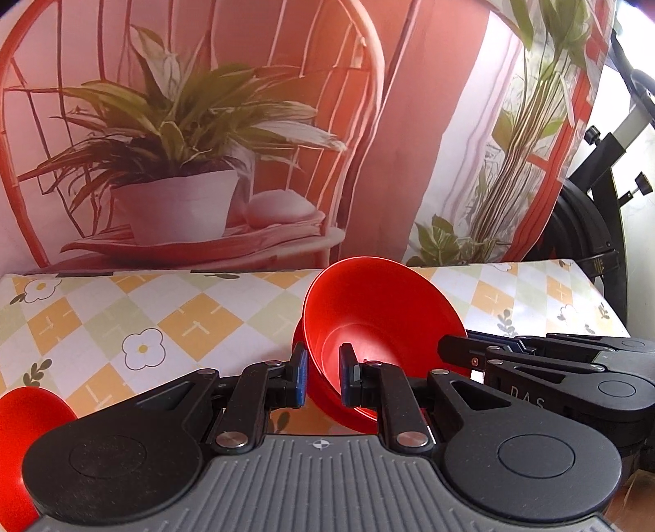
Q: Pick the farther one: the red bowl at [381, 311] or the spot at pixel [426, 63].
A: the spot at pixel [426, 63]
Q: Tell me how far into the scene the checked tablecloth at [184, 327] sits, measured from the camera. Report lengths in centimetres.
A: 24.6 centimetres
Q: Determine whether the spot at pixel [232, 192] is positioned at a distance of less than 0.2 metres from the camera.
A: no
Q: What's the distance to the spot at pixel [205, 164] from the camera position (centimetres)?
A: 28.7 centimetres
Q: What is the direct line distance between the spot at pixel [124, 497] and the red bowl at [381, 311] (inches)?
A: 7.7 inches
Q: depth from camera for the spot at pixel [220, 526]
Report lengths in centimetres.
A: 3.5 centimetres
